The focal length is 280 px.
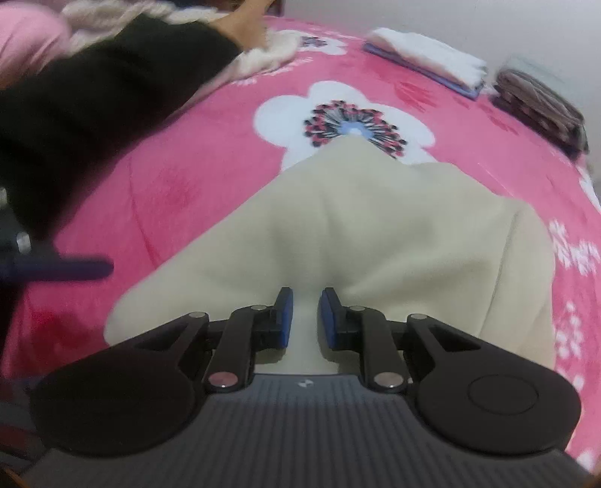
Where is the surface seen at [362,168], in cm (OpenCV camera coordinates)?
(3.4, -4.0, 16.3)

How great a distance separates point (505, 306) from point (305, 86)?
380 millimetres

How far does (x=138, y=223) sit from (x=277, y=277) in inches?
5.38

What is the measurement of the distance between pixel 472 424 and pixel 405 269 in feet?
0.340

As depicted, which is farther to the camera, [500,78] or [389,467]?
[500,78]

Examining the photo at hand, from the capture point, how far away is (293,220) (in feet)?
0.498

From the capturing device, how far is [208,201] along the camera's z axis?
8.74 inches

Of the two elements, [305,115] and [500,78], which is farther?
[500,78]

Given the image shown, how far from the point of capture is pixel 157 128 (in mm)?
285

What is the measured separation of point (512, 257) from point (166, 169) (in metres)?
0.287

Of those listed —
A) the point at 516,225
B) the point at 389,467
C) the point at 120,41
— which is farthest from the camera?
the point at 120,41

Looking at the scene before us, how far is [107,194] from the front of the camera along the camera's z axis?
0.216 metres

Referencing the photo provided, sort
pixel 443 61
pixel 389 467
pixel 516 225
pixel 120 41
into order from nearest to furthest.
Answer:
pixel 389 467, pixel 516 225, pixel 120 41, pixel 443 61

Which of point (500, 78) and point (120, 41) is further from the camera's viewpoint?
point (500, 78)

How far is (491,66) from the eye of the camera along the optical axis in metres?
1.024

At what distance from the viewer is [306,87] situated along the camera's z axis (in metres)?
0.377

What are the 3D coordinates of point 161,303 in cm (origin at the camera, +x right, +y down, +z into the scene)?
(-7.1, 3.3, 12.1)

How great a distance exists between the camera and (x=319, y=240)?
150 millimetres

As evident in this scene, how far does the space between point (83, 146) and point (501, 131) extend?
1.982ft

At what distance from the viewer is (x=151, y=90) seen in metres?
0.237

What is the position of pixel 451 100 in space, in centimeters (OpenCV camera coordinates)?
(28.1, -25.9, 44.6)

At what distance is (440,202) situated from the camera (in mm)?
150

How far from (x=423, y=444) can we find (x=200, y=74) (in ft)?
1.282
